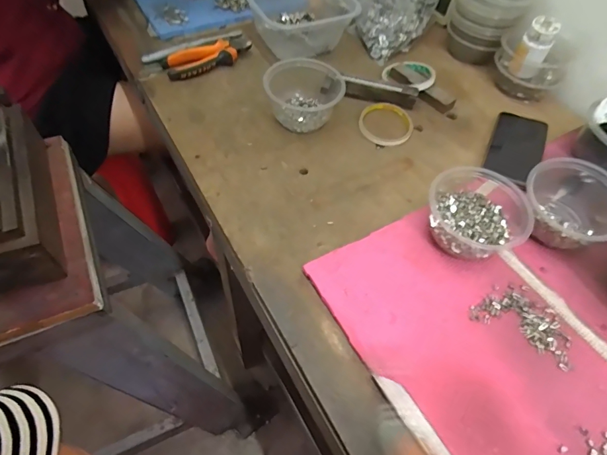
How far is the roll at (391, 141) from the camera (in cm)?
62.8
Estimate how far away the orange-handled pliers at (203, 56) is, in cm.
67.6
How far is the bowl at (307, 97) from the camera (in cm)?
60.6
